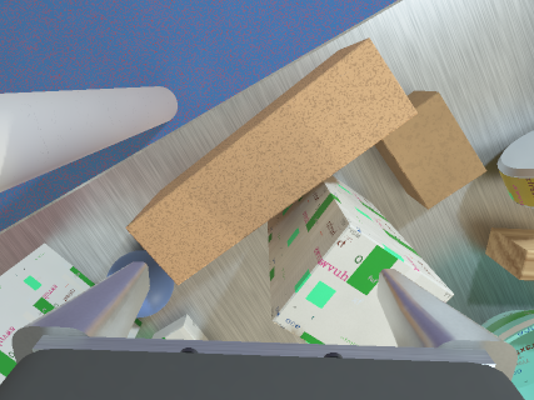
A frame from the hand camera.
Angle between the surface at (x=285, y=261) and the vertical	0 degrees
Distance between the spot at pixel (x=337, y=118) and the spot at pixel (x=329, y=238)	0.078 m
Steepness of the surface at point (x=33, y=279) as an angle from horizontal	90 degrees
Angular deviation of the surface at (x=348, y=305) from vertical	90 degrees
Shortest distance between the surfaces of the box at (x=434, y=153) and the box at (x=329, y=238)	0.029 m
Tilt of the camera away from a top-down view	16 degrees
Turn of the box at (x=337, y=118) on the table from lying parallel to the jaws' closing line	39 degrees
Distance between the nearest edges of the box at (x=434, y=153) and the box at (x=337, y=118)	0.010 m
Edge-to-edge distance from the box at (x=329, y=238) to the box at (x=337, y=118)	0.005 m
